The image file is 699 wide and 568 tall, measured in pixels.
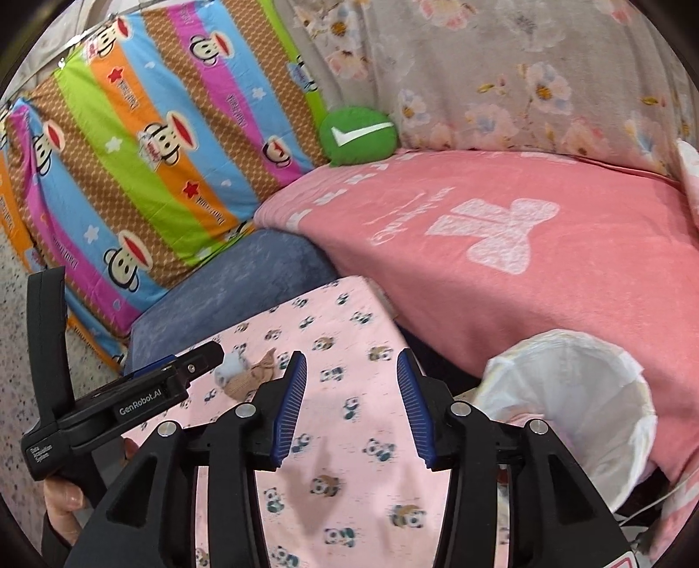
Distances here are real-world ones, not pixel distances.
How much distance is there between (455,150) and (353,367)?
3.022 feet

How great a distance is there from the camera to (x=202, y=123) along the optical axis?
71.9 centimetres

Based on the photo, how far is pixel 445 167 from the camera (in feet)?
2.428

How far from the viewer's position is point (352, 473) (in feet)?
0.835

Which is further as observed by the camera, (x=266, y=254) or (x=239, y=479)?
(x=266, y=254)

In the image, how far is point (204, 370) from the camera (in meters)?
0.171

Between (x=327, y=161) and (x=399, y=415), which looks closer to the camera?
(x=399, y=415)

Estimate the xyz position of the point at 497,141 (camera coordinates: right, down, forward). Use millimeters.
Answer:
(517, -537, 742)

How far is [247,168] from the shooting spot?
91.8 cm

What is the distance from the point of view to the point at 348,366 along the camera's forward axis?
14.84 inches

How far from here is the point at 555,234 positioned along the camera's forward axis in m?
0.367

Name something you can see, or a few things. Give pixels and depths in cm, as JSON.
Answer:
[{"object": "blue wad", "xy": [232, 366], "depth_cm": 39.8}, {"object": "white bag", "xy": [572, 402], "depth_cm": 28.8}]

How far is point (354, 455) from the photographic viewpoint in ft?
0.887

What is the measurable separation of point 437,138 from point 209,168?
889mm

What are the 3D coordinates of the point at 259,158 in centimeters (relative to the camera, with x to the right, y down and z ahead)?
(-36.2, -53.9, 93.6)

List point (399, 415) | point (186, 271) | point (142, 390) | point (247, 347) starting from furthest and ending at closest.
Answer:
point (186, 271)
point (247, 347)
point (399, 415)
point (142, 390)

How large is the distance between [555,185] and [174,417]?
3.162 feet

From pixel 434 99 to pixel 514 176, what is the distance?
0.479 m
